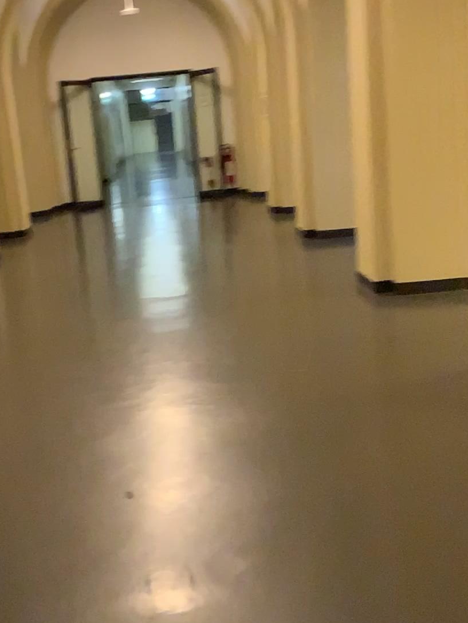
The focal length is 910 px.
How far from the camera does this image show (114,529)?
317 centimetres

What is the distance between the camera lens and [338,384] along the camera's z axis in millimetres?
4575

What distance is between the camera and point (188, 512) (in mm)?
3275

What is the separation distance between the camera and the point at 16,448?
4.05 meters

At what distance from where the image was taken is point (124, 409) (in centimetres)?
447

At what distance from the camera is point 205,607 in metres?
2.64

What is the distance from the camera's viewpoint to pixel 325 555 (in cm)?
289

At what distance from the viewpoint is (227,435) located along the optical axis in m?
4.02
